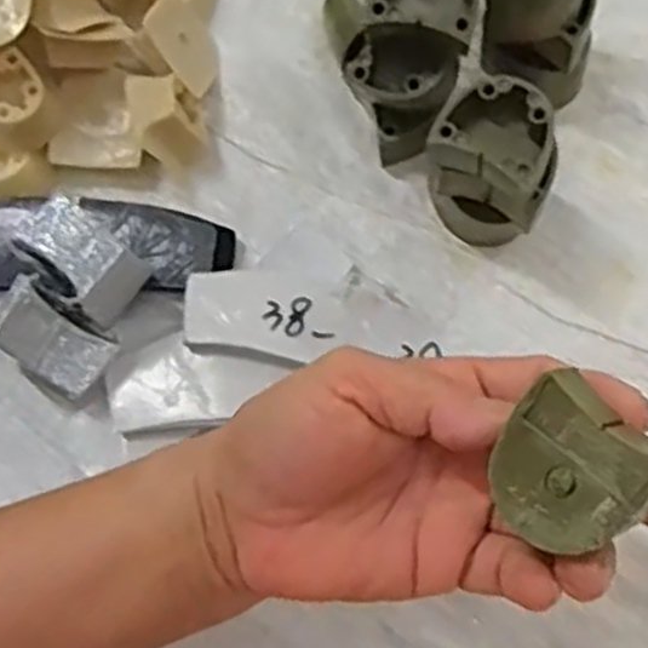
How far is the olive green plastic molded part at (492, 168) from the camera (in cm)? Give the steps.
Edges: (478, 69), (478, 246)
True size ~ 7.6 cm
Size in the image = 246 - 69 = 177 px
Focal length ~ 940 px
Distance from the camera = focal length * true size / size in the image = 940 * 7.6 / 177 = 40.4 cm
